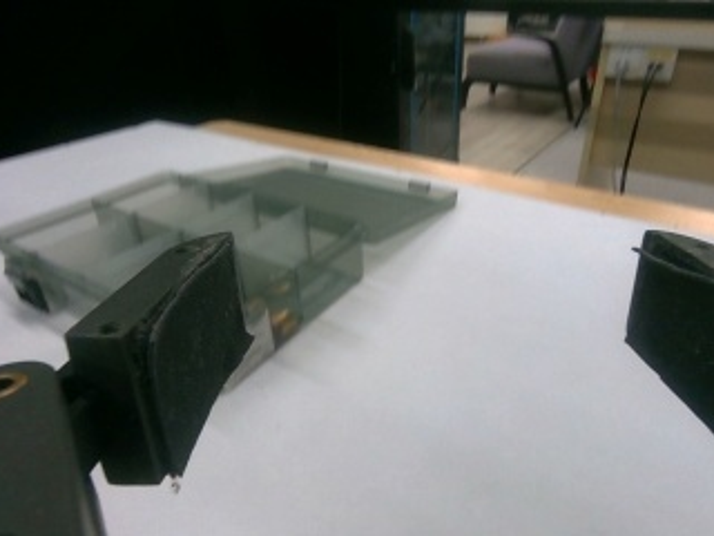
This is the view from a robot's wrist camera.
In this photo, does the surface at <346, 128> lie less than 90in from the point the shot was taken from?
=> yep
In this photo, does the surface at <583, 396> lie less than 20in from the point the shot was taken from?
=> yep
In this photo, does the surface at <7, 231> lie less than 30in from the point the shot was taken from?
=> yep
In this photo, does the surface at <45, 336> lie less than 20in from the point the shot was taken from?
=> yep
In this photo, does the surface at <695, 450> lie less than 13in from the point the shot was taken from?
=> yep
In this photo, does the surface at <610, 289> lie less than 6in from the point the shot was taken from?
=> nope
